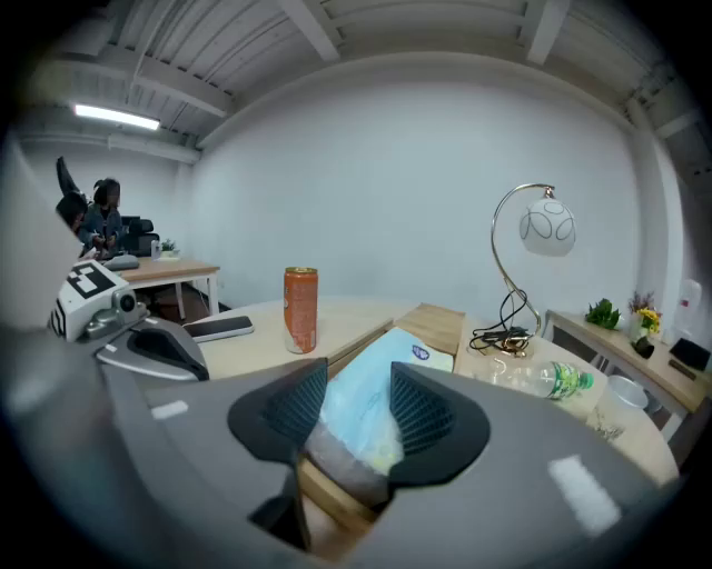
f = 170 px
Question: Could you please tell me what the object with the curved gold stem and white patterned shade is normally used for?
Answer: Giving light

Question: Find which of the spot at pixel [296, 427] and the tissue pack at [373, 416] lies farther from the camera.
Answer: The tissue pack at [373, 416]

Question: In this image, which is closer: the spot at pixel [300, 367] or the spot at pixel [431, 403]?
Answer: The spot at pixel [431, 403]

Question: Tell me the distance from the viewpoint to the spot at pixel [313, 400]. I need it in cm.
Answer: 9.2 cm

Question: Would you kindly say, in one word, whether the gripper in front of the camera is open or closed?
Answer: Open

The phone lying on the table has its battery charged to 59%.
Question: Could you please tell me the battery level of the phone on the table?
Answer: The phone's battery is at 59%.

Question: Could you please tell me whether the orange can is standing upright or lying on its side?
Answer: Standing upright

